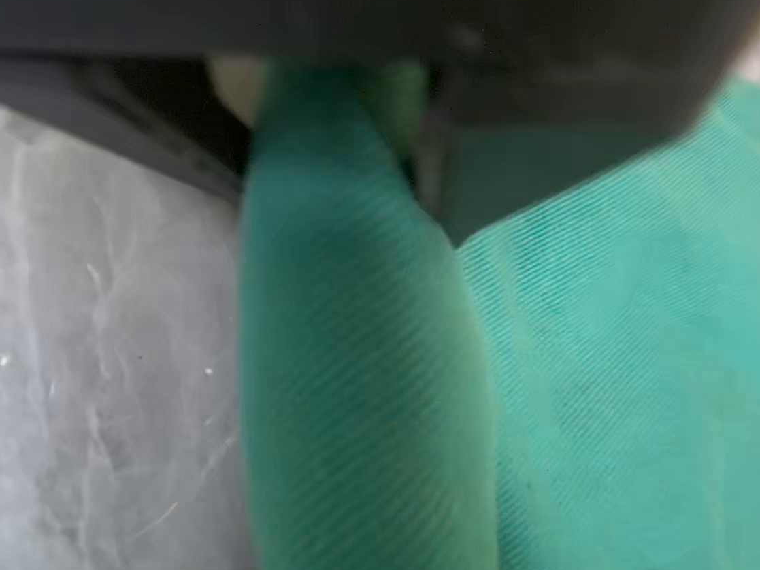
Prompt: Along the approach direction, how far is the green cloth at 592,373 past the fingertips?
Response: Close to 5.1 centimetres.

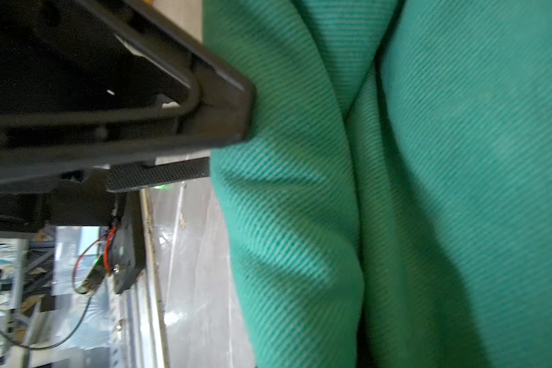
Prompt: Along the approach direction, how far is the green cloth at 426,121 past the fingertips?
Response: Close to 1.4 centimetres.

